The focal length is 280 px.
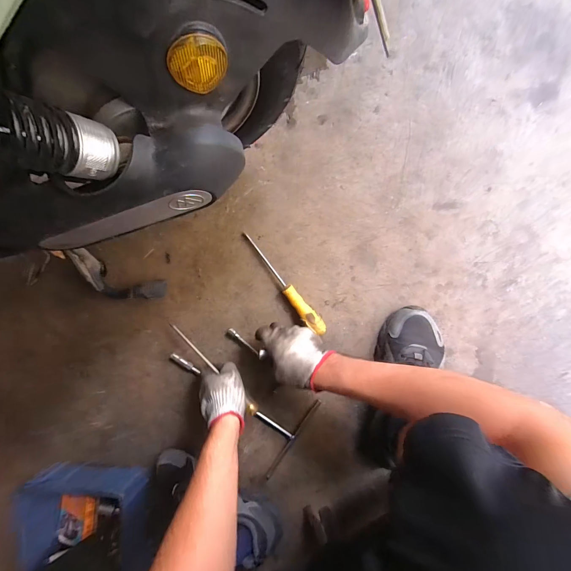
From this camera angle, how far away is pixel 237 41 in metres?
0.22

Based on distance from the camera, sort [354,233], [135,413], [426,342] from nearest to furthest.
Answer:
1. [426,342]
2. [354,233]
3. [135,413]

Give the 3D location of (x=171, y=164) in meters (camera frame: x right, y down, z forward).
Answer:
(-0.106, -0.112, 0.258)

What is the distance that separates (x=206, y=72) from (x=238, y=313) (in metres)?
0.42

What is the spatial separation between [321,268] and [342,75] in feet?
1.22

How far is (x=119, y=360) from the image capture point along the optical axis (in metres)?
0.60

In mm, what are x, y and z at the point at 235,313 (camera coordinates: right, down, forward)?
(-102, 58, 569)

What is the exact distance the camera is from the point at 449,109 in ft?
1.69

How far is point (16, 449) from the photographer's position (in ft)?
1.94

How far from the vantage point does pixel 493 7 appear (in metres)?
0.50

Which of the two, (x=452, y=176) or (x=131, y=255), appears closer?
(x=452, y=176)

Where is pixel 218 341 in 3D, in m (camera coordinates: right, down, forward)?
(-0.138, 0.115, 0.575)

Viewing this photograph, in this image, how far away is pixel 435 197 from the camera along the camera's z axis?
520mm

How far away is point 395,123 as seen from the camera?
52.4 centimetres

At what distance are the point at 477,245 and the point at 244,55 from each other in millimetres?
497

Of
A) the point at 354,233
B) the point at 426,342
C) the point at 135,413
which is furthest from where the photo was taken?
the point at 135,413

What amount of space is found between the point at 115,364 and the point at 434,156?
30.36 inches

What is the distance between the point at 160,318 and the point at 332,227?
400mm

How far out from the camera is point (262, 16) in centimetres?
21.4

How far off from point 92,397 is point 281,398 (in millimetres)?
414

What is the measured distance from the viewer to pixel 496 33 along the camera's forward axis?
50.1 cm

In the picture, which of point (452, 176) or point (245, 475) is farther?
point (245, 475)

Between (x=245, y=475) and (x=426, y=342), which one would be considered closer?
(x=426, y=342)
